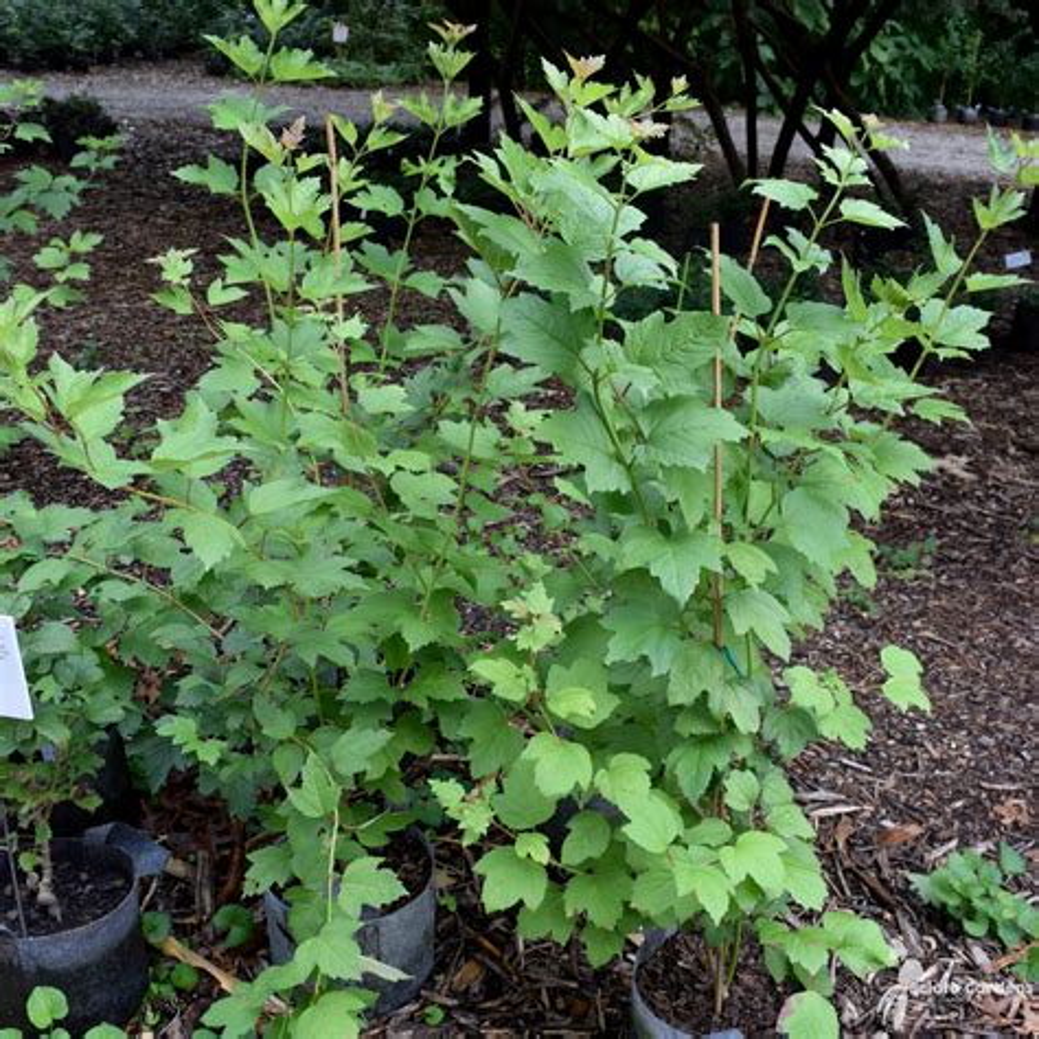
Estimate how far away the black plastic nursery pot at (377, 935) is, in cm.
214.5
